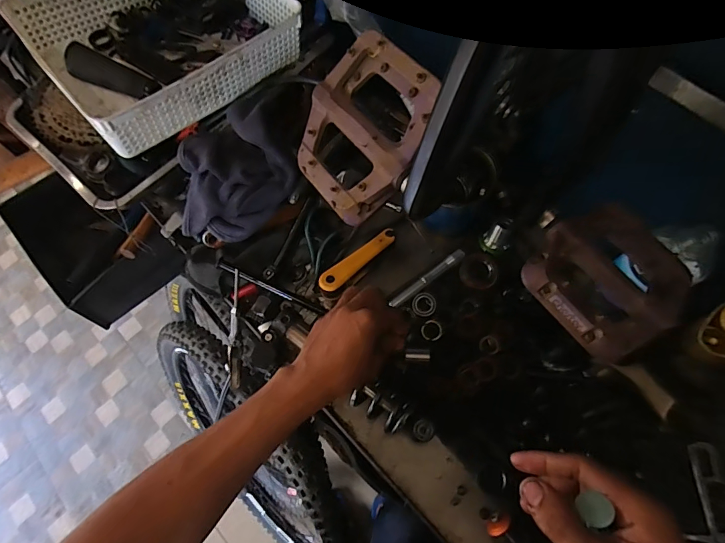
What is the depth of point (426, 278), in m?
0.566
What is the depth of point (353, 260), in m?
0.559
